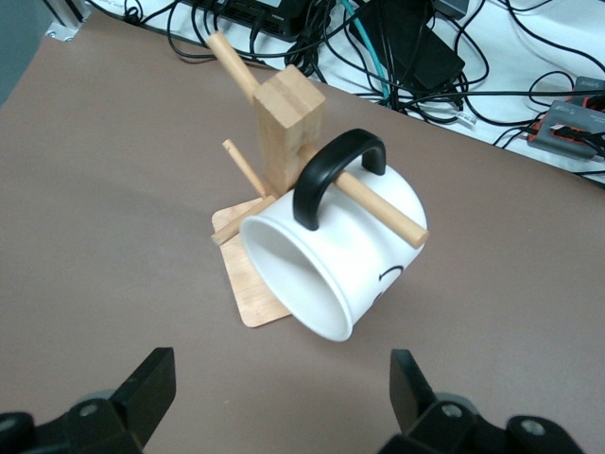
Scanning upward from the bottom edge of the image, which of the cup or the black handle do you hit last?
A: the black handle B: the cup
A
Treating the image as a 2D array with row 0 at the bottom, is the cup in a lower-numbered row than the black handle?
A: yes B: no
A
